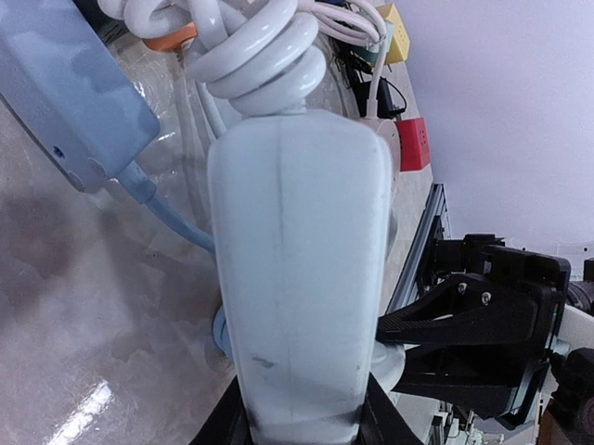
Which is nearer to the camera, would you say: point (181, 254) or point (68, 80)? Point (68, 80)
Which one is closer up, point (251, 345) or point (407, 286)? Point (251, 345)
So how far is point (204, 187) from point (283, 172)? Approximately 14.1 centimeters
